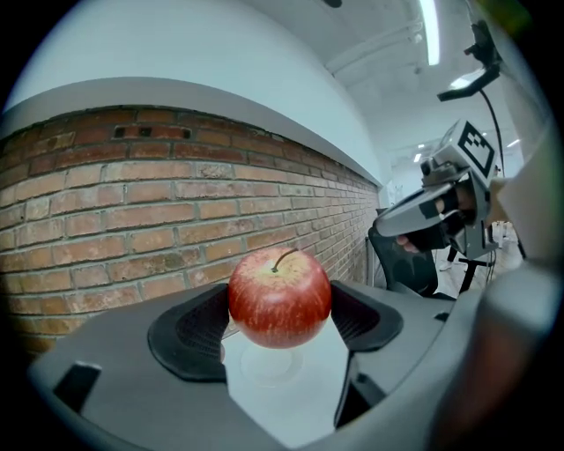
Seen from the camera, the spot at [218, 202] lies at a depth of 14 inches.
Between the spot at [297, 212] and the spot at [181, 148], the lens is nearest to the spot at [181, 148].
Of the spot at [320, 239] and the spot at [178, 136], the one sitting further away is the spot at [320, 239].
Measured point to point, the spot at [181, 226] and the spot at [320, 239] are 23 inches apart.
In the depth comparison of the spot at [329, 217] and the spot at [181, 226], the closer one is the spot at [181, 226].
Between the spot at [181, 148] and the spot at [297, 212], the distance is 18 inches.
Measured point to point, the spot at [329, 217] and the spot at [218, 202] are 24 inches apart.
